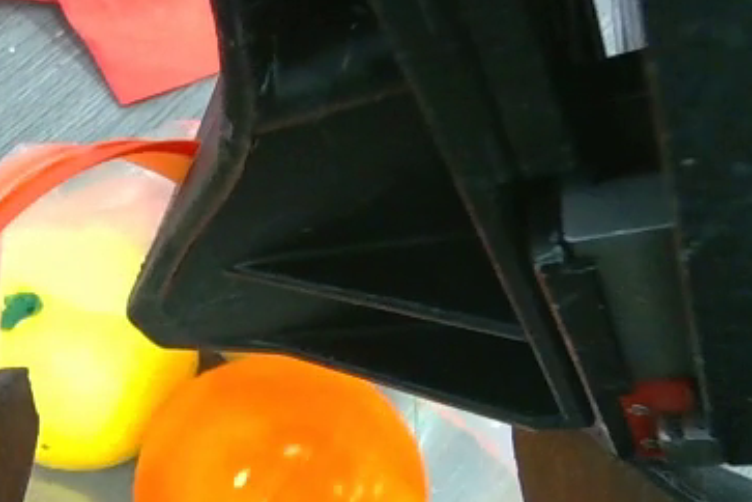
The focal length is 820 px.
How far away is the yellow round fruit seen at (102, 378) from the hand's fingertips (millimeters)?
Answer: 109
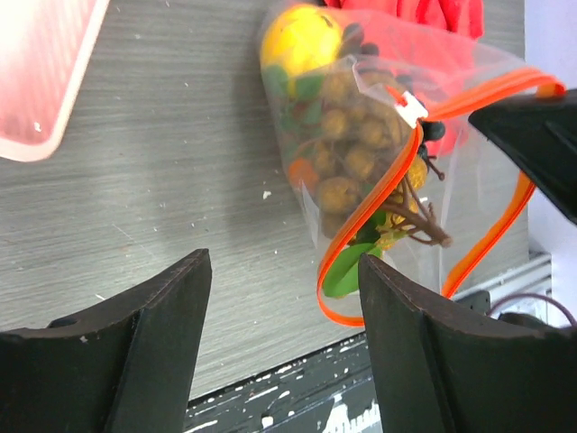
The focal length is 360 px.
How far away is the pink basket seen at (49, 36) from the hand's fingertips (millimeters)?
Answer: 271
